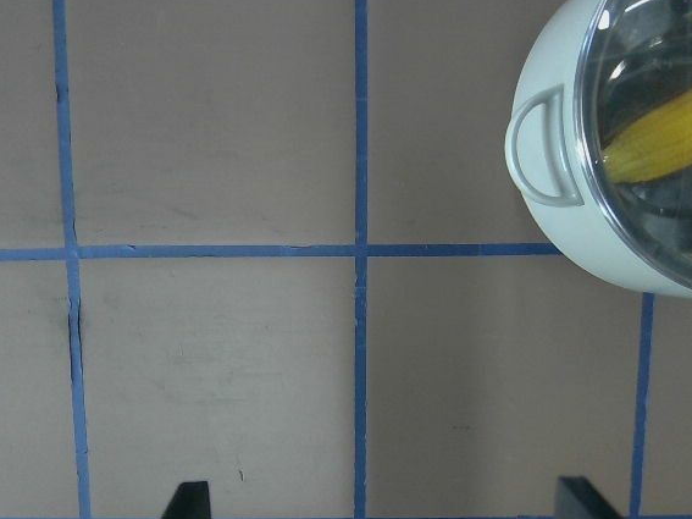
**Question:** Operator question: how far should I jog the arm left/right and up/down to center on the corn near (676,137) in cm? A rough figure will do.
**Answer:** right 21, then up 13

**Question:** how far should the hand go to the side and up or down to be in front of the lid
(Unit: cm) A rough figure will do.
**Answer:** right 22, then up 18

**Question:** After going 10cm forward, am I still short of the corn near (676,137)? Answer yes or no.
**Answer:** Yes.

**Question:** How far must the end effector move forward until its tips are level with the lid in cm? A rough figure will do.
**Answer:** 27

